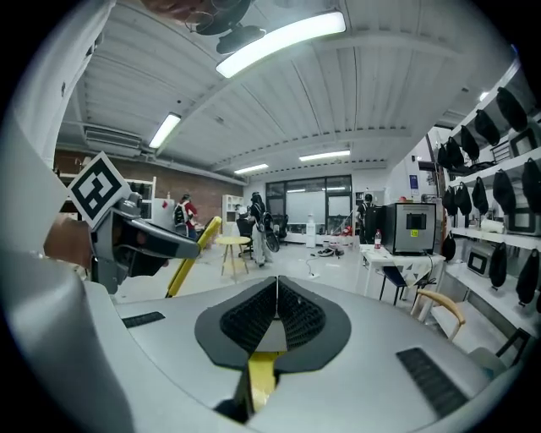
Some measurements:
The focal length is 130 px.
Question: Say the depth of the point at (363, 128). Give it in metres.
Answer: 2.02

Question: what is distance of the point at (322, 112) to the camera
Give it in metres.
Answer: 1.78

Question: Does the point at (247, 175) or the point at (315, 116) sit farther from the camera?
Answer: point at (247, 175)

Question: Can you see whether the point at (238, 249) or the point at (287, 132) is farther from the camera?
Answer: point at (238, 249)

